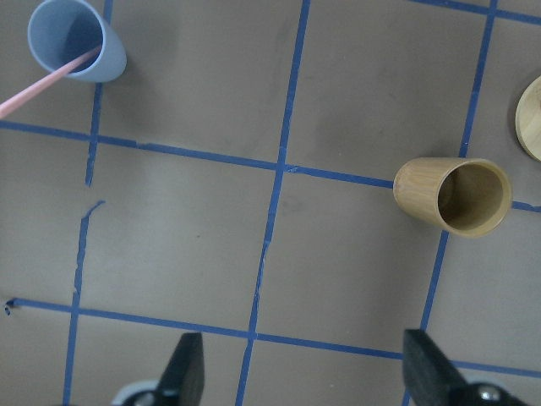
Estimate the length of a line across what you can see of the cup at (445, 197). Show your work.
Actual size ≈ 14.4 cm
Opposite edges: (395, 197), (511, 197)
Size in pixels = 511 - 395 = 116 px
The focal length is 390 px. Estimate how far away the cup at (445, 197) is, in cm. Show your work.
Depth = focal length * actual size / size in pixels = 390 * 14.4 / 116 = 48.4 cm
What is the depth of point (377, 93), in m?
0.513
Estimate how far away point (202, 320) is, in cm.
55.1
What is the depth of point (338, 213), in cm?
53.4
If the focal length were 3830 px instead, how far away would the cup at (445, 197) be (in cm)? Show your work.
Depth = focal length * actual size / size in pixels = 3830 * 14.4 / 116 = 475.4 cm
